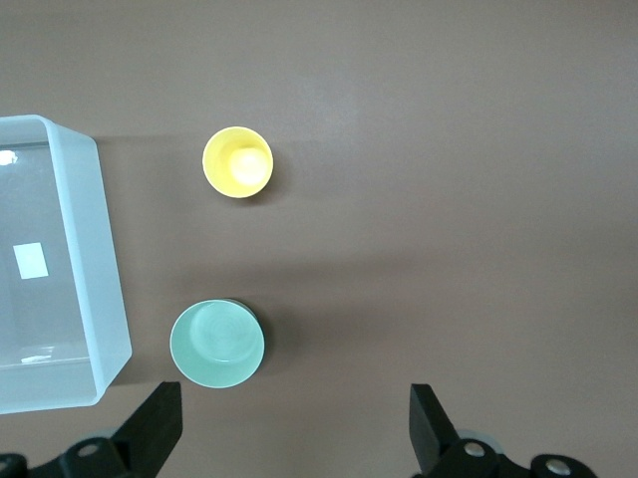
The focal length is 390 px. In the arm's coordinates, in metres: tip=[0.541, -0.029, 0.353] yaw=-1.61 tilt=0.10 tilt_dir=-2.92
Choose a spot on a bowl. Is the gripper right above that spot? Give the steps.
Bowl: at (217, 344)
Spot straight below the gripper: (307, 240)
Gap right in the image ≈ -0.126 m
Gap up in the image ≈ -0.135 m
Image right, in the arm's axes = (cos(yaw), sin(yaw)) = (cos(-1.61), sin(-1.61)) = (-0.039, -0.999)
Image up, in the arm's axes = (-sin(yaw), cos(yaw)) = (0.999, -0.039)
Move = gap right * image right + gap up * image up = -0.126 * (-0.039, -0.999) + (-0.135) * (0.999, -0.039) = (-0.130, 0.131) m
Target = tip + move = (0.541, -0.029) + (-0.130, 0.131) = (0.411, 0.102) m
Distance to move = sqrt((-0.130)^2 + 0.131^2) = 0.185 m
Lined up (within 0.02 m)? 0.185 >= 0.02, so no
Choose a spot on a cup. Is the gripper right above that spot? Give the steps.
Cup: at (238, 163)
Spot straight below the gripper: (307, 240)
Gap right in the image ≈ -0.085 m
Gap up in the image ≈ 0.104 m
Image right, in the arm's axes = (cos(yaw), sin(yaw)) = (cos(-1.61), sin(-1.61)) = (-0.039, -0.999)
Image up, in the arm's axes = (-sin(yaw), cos(yaw)) = (0.999, -0.039)
Move = gap right * image right + gap up * image up = -0.085 * (-0.039, -0.999) + 0.104 * (0.999, -0.039) = (0.107, 0.081) m
Target = tip + move = (0.541, -0.029) + (0.107, 0.081) = (0.648, 0.052) m
Distance to move = sqrt(0.107^2 + 0.081^2) = 0.134 m
Lined up (within 0.02 m)? 0.134 >= 0.02, so no
